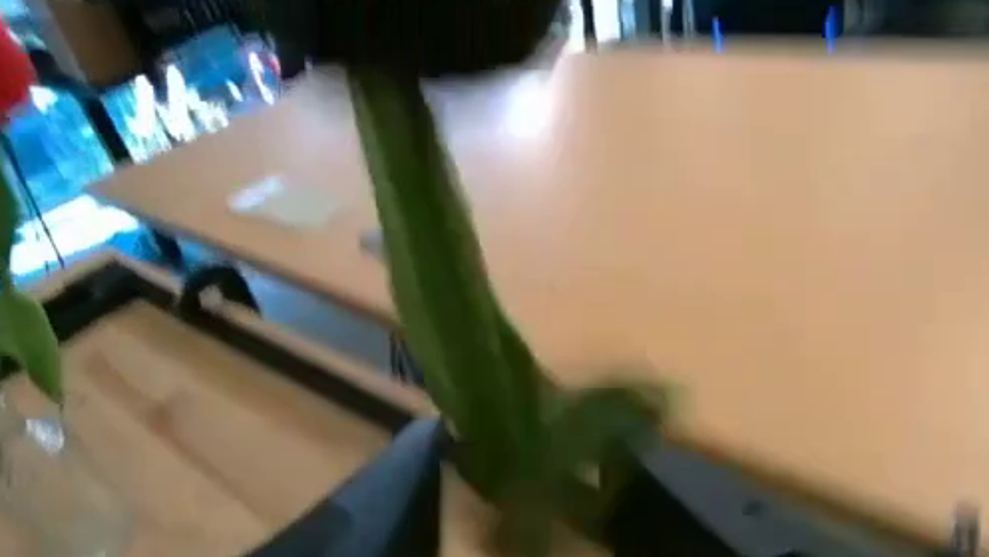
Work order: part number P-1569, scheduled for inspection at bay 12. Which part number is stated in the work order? The part number stated in the work order is P-1569.
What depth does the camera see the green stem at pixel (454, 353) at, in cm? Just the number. 11
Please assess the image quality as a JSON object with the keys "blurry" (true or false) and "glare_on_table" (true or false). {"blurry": true, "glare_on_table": true}
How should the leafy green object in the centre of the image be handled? It should be gripped gently and moved slowly so that its stalk and leaves are not crushed or torn.
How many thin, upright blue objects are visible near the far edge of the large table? Two thin, upright blue objects are visible there.
